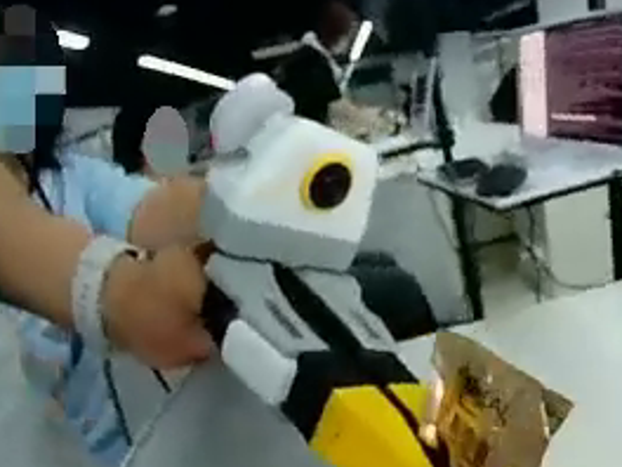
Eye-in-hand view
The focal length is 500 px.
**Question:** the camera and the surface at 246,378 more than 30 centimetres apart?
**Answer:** no

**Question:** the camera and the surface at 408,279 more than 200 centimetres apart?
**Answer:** no

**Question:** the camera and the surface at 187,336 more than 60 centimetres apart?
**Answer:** no

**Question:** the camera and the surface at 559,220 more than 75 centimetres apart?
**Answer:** yes

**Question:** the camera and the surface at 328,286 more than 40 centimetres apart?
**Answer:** no

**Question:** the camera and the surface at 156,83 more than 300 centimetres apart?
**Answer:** yes

